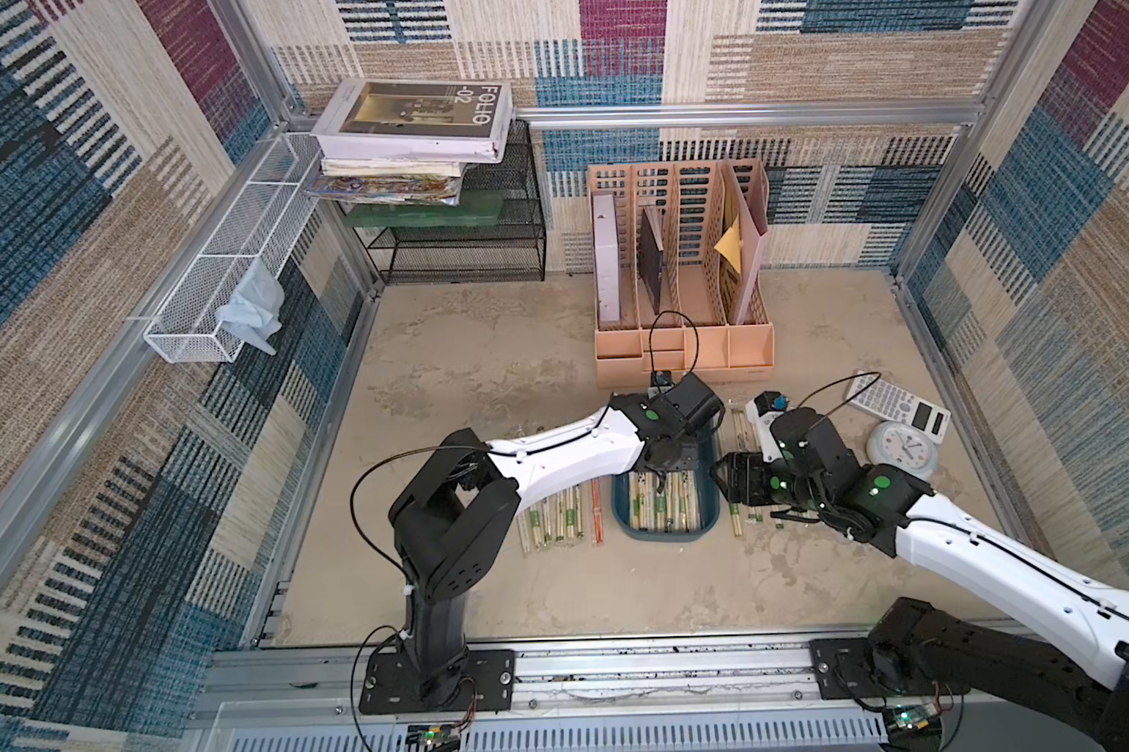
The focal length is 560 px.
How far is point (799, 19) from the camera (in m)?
0.859
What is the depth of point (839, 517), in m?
0.584
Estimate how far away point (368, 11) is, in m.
0.832
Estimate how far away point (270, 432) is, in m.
0.909
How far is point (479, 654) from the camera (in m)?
0.767
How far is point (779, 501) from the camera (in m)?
0.700
